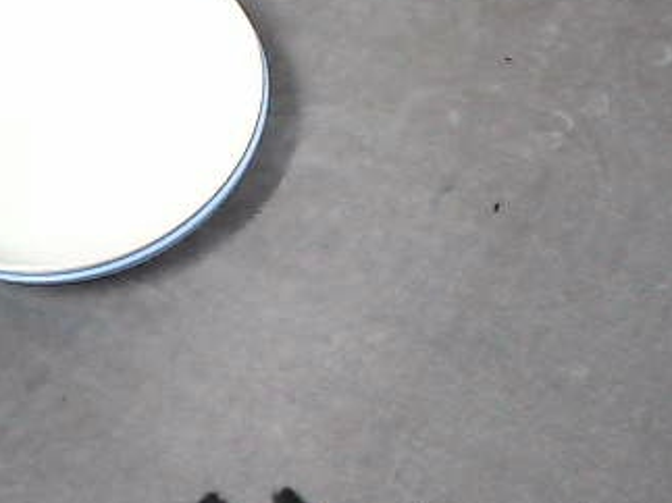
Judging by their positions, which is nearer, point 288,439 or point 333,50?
point 288,439

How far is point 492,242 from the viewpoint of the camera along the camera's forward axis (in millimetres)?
437

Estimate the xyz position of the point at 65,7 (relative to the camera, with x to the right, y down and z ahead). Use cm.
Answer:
(-14.7, -13.3, 50.8)

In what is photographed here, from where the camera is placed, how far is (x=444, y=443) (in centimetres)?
39.1

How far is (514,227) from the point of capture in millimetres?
440

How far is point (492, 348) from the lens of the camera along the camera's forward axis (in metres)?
0.411

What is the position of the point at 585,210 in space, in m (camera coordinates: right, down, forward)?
(0.113, -0.018, 0.442)

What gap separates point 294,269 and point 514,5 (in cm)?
18.8

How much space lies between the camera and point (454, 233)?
440 mm

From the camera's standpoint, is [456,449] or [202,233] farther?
[202,233]

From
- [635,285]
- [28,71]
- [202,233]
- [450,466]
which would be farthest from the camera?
[28,71]

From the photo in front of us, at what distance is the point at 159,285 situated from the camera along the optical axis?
1.433ft

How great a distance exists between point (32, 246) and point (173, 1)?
6.01 inches

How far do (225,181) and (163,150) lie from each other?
0.154 ft

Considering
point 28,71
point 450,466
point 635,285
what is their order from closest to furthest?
point 450,466
point 635,285
point 28,71

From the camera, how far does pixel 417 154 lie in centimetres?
46.3

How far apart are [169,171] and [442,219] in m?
0.133

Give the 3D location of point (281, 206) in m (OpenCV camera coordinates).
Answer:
(-0.026, -0.022, 0.453)

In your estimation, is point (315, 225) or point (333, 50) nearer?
point (315, 225)

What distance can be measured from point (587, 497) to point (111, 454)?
0.197m

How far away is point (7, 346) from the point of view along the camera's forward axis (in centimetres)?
42.6

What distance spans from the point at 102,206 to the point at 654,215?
25.4 centimetres

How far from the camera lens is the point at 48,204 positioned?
17.68 inches
